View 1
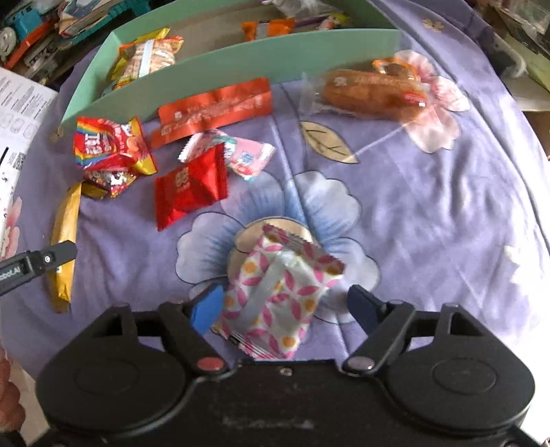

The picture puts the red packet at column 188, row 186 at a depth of 17.8cm.
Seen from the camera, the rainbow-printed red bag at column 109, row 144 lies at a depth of 18.5cm.
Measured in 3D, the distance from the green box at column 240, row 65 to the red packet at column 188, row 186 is 13.1cm.
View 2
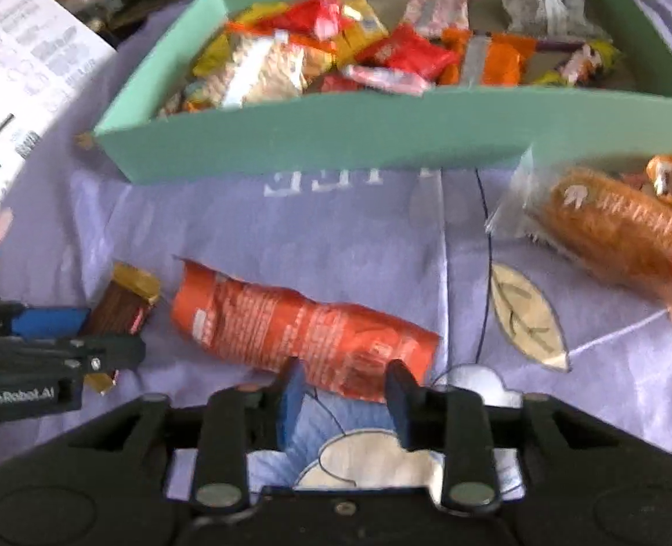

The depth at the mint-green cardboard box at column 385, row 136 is 22.8cm.
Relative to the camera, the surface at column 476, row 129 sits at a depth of 20.9cm.
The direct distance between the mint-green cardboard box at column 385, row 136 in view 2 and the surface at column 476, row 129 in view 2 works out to 5.0cm.
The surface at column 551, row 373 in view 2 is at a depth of 16.8cm.
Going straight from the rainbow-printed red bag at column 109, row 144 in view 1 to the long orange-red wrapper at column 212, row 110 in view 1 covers 10.3cm.
